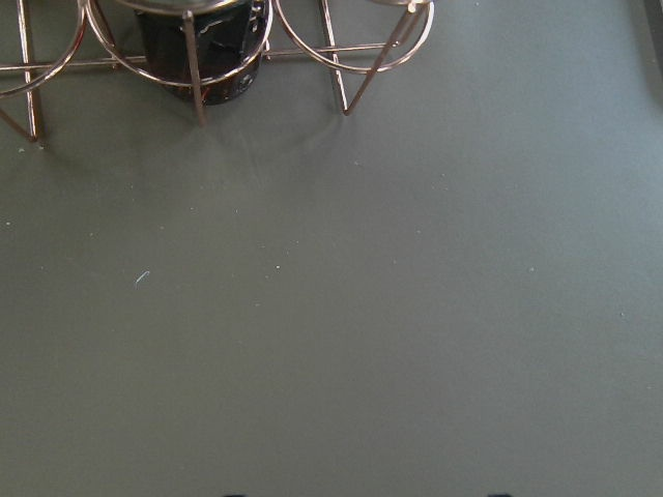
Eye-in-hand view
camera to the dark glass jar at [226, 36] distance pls about 8.5 inches
